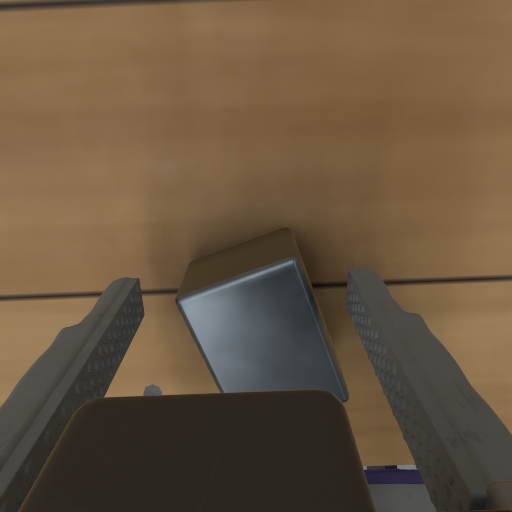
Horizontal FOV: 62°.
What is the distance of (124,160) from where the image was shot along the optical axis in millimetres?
178

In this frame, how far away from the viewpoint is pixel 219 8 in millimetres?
158

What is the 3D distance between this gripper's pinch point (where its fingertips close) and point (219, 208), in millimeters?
41

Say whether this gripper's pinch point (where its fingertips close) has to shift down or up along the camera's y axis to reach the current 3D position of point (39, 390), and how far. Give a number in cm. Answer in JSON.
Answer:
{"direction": "down", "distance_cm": 1.8}

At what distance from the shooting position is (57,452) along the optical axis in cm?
4.2

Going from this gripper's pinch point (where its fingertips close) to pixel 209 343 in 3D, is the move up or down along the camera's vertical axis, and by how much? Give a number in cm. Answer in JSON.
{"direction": "down", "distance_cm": 1.9}

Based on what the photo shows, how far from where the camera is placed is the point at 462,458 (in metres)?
0.078

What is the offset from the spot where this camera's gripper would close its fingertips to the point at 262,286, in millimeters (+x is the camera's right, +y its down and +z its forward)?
(7, -3, -13)

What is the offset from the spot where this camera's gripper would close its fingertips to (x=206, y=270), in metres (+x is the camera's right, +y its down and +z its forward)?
(-0.016, -0.009, 0.004)

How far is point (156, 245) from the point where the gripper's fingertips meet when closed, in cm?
5.1

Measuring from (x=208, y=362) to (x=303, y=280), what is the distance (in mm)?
51

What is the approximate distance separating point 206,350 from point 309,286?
4.7cm

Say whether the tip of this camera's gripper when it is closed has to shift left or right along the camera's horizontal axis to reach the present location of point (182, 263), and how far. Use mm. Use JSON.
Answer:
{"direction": "left", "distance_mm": 29}

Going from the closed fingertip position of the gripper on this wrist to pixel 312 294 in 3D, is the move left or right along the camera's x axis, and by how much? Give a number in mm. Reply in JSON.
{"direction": "right", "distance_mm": 26}

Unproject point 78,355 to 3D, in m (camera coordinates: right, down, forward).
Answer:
(-0.049, 0.027, 0.115)

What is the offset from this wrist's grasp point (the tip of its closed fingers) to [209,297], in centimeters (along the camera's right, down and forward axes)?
(-1.3, 0.1, -1.1)

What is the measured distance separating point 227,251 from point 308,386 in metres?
0.066

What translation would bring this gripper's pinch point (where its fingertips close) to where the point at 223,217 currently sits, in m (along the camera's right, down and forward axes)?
(-0.010, -0.031, 0.019)

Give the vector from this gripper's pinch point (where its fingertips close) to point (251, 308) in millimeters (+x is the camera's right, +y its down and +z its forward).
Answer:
(3, 5, -10)

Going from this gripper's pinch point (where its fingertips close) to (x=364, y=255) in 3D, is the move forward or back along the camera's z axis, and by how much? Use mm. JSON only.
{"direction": "forward", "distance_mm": 26}
